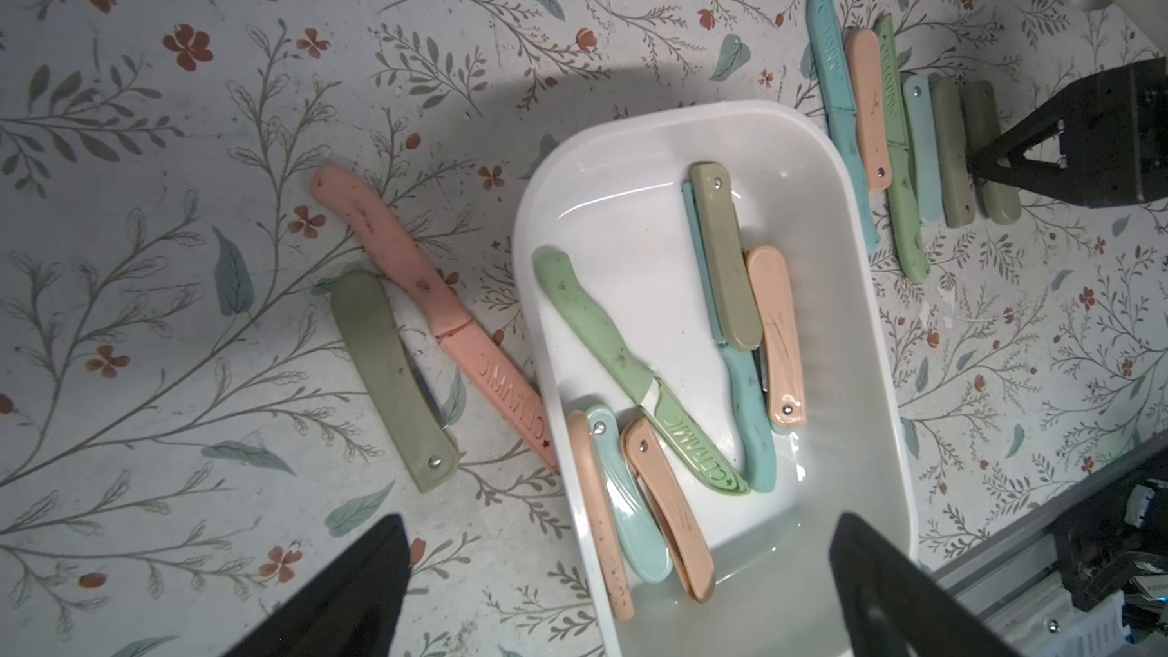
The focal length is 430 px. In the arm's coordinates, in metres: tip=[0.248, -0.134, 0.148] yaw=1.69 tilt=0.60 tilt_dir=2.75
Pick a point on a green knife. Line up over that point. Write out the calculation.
Green knife: at (903, 203)
Spot straight below the gripper: (558, 443)
Error right in the image ≈ 0.245 m
Error up in the image ≈ 0.113 m
Image right, in the arm's axes = (cos(yaw), sin(yaw)) = (cos(1.69), sin(1.69)) = (-0.119, 0.993)
Image up, in the arm's axes = (-sin(yaw), cos(yaw)) = (-0.993, -0.119)
Move = error right * image right + error up * image up = 0.245 * (-0.119, 0.993) + 0.113 * (-0.993, -0.119) = (-0.141, 0.230) m
Goal = tip + move = (0.248, -0.134) + (-0.141, 0.230) = (0.107, 0.096) m
Distance to move = sqrt((-0.141)^2 + 0.230^2) = 0.270 m
Already lined up (within 0.02 m)? 0.270 >= 0.02, so no
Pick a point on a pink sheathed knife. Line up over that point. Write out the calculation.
Pink sheathed knife: at (345, 195)
Spot straight below the gripper: (558, 443)
Error right in the image ≈ -0.083 m
Error up in the image ≈ 0.095 m
Image right, in the arm's axes = (cos(yaw), sin(yaw)) = (cos(1.69), sin(1.69)) = (-0.119, 0.993)
Image up, in the arm's axes = (-sin(yaw), cos(yaw)) = (-0.993, -0.119)
Move = error right * image right + error up * image up = -0.083 * (-0.119, 0.993) + 0.095 * (-0.993, -0.119) = (-0.084, -0.094) m
Goal = tip + move = (0.248, -0.134) + (-0.084, -0.094) = (0.164, -0.228) m
Distance to move = sqrt((-0.084)^2 + (-0.094)^2) = 0.126 m
Already lined up (within 0.02 m)? 0.126 >= 0.02, so no
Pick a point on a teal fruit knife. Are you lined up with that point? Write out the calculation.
Teal fruit knife: at (744, 380)
Spot straight below the gripper: (558, 443)
Error right in the image ≈ 0.116 m
Error up in the image ≈ 0.009 m
Image right, in the arm's axes = (cos(yaw), sin(yaw)) = (cos(1.69), sin(1.69)) = (-0.119, 0.993)
Image up, in the arm's axes = (-sin(yaw), cos(yaw)) = (-0.993, -0.119)
Move = error right * image right + error up * image up = 0.116 * (-0.119, 0.993) + 0.009 * (-0.993, -0.119) = (-0.023, 0.114) m
Goal = tip + move = (0.248, -0.134) + (-0.023, 0.114) = (0.225, -0.020) m
Distance to move = sqrt((-0.023)^2 + 0.114^2) = 0.116 m
Lined up (within 0.02 m)? 0.116 >= 0.02, so no
